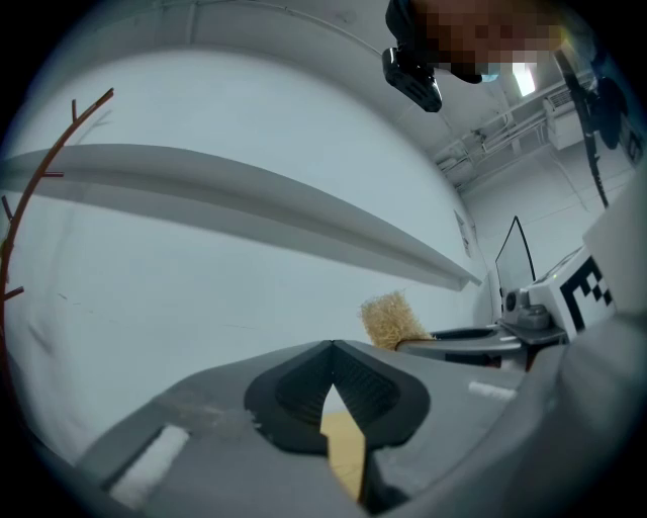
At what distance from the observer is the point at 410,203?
71.8cm

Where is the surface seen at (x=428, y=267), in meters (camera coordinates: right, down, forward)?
(0.690, 0.037, 0.919)

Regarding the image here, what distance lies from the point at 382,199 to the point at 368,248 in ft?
0.723

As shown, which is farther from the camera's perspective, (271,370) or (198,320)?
(198,320)

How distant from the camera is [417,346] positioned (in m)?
0.112

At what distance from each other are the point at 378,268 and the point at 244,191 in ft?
2.026

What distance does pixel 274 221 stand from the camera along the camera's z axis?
498 mm

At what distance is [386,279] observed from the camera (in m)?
0.686

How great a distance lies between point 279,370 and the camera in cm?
6.2

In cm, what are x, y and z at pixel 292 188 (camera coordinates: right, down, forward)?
(-10.0, -22.2, 42.9)

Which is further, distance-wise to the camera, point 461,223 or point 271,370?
point 461,223

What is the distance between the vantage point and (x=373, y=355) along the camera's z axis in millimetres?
74

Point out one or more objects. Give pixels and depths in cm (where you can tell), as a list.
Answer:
- point [331,346]
- scrubber [389,318]: 14.3 cm

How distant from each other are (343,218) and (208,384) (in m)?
0.572

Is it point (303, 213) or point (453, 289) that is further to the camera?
point (453, 289)

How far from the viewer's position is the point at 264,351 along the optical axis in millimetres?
384

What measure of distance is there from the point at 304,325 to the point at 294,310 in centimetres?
5.9

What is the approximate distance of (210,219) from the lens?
39.8 cm
